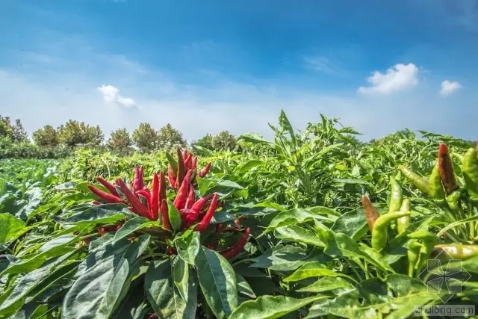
What gripper opening do I need for the curved chili pepper at (447, 169)?
Approximately 1.8cm

the green chili pepper at (437, 187), width
Approximately 1.7cm

Please, the length of the green chili pepper at (437, 187)?
Approximately 5.8cm

What is the distance between the camera and the green chili pepper at (437, 187)?
Approximately 75.1cm

How far is the green chili pepper at (437, 187) to the curved chili pepper at (447, 169)?
Approximately 2.7cm

